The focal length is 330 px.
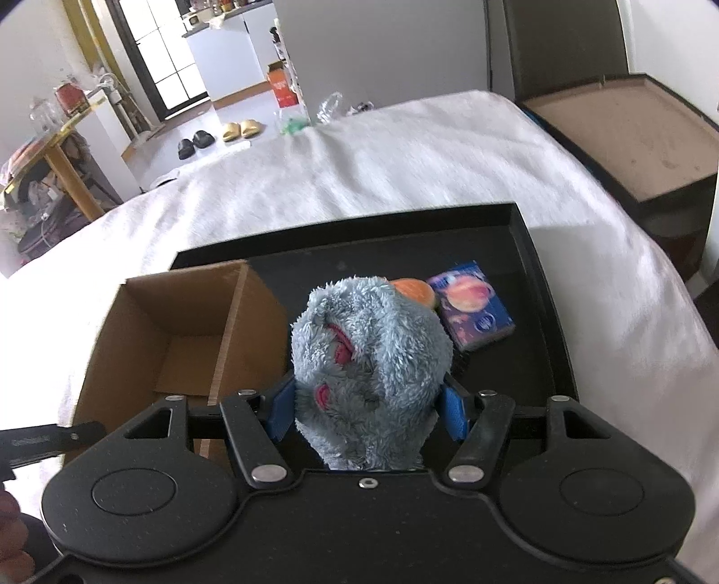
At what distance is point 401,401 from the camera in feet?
0.359

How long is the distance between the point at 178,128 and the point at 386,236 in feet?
8.817

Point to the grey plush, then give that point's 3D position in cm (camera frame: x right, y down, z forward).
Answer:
(371, 360), at (0.1, 2.2, 11.5)

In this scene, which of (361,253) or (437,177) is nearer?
(361,253)

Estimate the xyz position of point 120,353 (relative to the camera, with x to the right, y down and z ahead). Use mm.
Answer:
(-223, 52, 236)

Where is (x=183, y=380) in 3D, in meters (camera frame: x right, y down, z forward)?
(-0.172, 0.078, 0.268)

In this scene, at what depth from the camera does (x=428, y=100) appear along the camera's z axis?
528 mm

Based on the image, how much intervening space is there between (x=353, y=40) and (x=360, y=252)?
1.233 metres

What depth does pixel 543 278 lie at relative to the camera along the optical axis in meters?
0.244

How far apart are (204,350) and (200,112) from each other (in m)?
2.772

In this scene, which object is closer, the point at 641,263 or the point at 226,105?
the point at 641,263

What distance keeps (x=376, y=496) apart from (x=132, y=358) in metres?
0.295

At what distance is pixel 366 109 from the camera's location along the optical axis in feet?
4.147

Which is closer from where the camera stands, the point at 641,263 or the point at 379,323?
the point at 379,323

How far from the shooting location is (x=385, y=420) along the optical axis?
0.111m

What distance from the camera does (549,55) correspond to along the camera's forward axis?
471 millimetres

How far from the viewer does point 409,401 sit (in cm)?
10.9

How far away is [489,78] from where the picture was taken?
4.188ft

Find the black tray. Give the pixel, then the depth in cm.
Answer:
(551, 315), 23.0 cm
